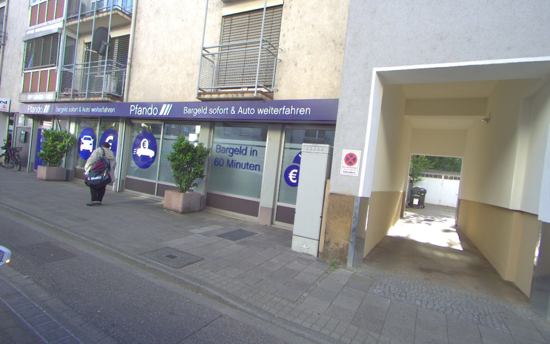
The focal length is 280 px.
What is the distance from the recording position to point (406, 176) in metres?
13.7

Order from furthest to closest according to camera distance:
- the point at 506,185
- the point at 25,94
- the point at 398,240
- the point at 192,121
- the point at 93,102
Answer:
the point at 25,94
the point at 93,102
the point at 192,121
the point at 398,240
the point at 506,185

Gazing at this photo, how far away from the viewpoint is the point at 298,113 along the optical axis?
612 cm

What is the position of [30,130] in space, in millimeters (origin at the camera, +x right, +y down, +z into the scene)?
(-11404, -2216, 13109)

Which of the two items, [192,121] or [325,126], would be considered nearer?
[325,126]

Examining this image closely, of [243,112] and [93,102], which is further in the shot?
[93,102]

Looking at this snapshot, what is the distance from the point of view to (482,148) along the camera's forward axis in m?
8.36

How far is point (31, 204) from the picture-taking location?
6680mm

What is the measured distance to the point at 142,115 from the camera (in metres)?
8.54

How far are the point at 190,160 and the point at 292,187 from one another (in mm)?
2673

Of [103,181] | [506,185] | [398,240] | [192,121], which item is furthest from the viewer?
[192,121]

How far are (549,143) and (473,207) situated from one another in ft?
20.2

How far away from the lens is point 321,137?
346 inches

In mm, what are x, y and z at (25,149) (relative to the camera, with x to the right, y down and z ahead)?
(-11782, -1357, 13264)

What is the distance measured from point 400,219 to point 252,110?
30.0ft

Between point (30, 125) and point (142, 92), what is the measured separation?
7962 mm

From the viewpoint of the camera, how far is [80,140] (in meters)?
11.1

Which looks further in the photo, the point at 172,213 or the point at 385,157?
the point at 172,213

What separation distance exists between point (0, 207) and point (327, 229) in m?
7.04

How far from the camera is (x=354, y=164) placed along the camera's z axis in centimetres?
461

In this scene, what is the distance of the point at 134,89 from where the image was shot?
954 centimetres

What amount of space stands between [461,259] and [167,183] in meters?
8.13

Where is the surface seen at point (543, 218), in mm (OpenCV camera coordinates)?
(3513, 489, 3721)
